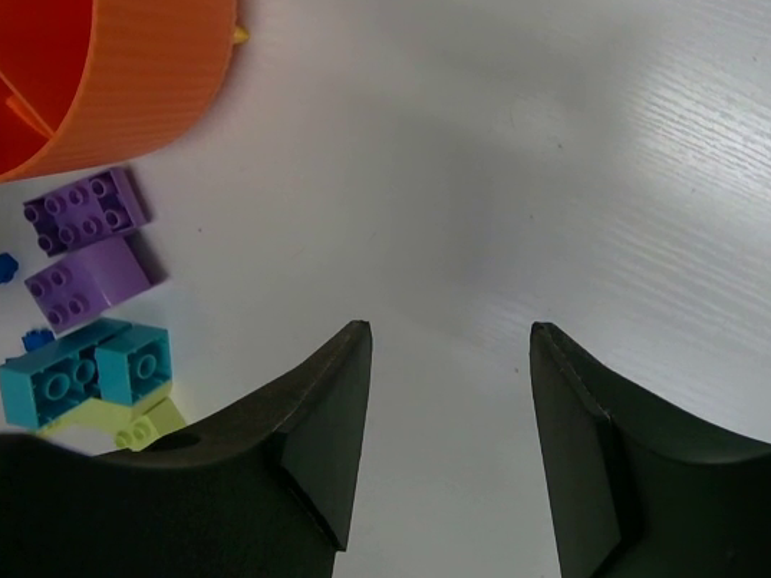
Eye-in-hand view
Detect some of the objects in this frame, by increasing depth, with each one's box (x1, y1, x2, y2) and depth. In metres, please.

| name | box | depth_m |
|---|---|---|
| purple toy block | [26, 237, 152, 333] | 0.272 |
| purple toy block | [23, 168, 148, 257] | 0.287 |
| teal toy block | [95, 324, 172, 406] | 0.297 |
| yellow-green toy block | [36, 382, 172, 437] | 0.303 |
| small blue toy piece | [22, 328, 55, 353] | 0.332 |

